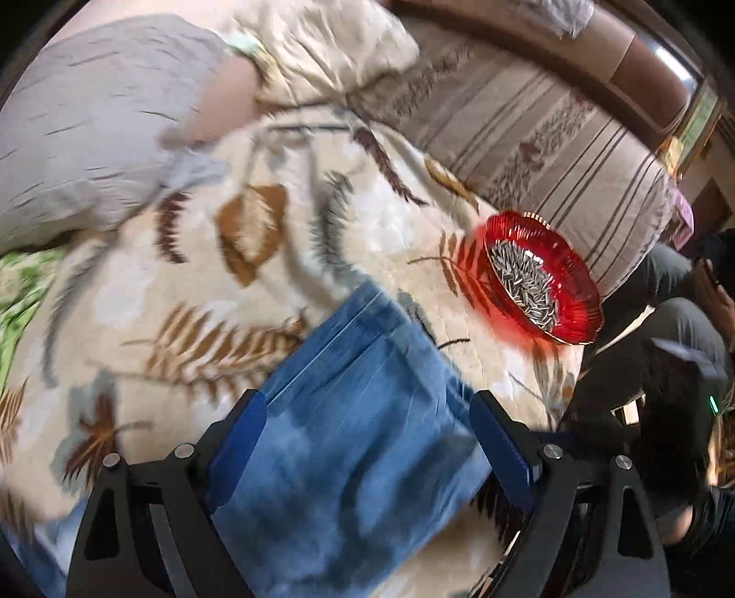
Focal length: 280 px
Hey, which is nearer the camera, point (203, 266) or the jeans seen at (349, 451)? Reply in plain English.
In the depth comparison of point (203, 266) and the jeans seen at (349, 451), the closer one is the jeans seen at (349, 451).
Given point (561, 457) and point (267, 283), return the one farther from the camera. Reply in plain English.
Looking at point (561, 457) and point (267, 283), the one further back is point (267, 283).
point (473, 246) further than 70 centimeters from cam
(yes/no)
no
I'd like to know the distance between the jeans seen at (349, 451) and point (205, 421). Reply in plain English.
The real-world distance between the jeans seen at (349, 451) and point (205, 421) is approximately 12.0 centimeters.
